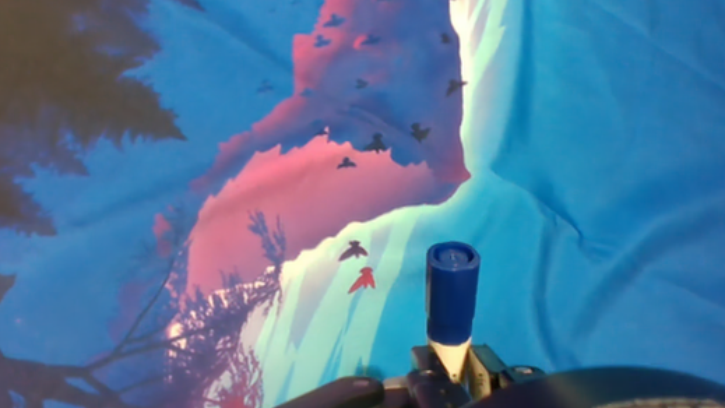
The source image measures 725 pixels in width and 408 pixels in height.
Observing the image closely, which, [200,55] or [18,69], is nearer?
[18,69]

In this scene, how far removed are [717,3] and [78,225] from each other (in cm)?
58.2

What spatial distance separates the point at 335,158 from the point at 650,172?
258 millimetres

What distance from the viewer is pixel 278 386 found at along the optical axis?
0.35 meters

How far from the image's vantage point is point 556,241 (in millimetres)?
438

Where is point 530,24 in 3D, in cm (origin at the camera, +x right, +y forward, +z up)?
(13.0, 50.0, 14.0)

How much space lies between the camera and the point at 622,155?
1.620ft

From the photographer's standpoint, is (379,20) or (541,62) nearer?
(379,20)

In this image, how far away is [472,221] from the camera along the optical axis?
0.42m

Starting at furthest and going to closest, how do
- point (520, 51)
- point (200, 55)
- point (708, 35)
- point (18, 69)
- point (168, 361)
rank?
point (708, 35) → point (520, 51) → point (200, 55) → point (18, 69) → point (168, 361)

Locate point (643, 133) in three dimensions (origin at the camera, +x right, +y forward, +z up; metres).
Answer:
(0.222, 0.510, 0.056)

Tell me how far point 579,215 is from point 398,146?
0.469ft

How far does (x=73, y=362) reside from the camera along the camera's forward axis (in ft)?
1.03

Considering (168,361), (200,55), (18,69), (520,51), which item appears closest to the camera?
(168,361)

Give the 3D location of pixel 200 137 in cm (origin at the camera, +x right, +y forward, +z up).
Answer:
(-9.7, 37.6, 4.0)

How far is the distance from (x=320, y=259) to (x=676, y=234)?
11.19 inches

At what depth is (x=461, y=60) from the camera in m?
0.47

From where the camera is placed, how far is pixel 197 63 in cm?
39.1

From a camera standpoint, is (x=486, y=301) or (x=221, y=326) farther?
(x=486, y=301)

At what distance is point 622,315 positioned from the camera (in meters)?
0.44

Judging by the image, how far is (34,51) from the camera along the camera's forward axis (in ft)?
1.18

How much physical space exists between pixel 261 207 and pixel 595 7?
0.34 metres

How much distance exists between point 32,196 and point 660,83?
1.570 feet
